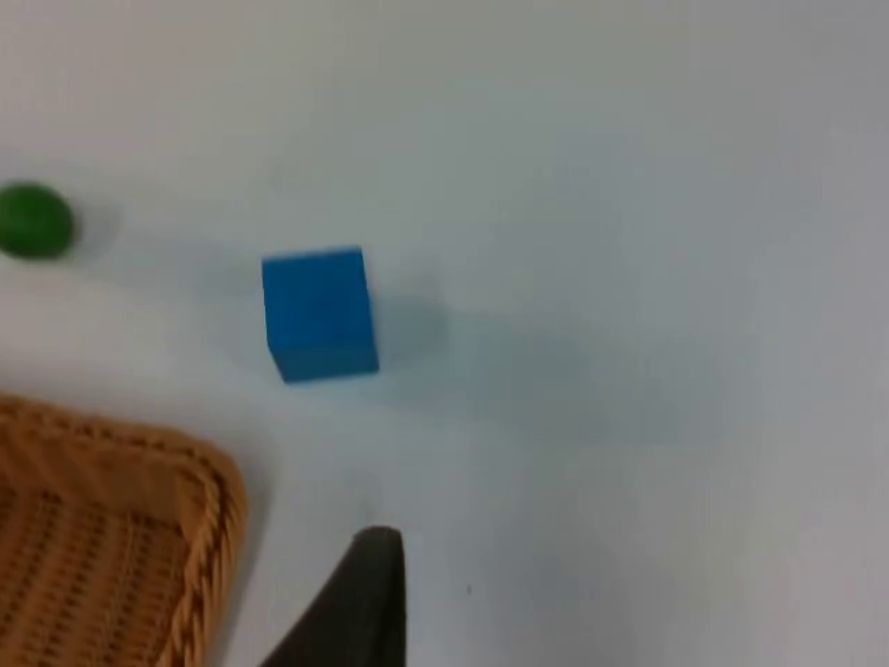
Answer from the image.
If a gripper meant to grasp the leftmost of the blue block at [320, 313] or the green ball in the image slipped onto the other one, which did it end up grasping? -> the blue block
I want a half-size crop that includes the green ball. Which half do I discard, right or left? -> right
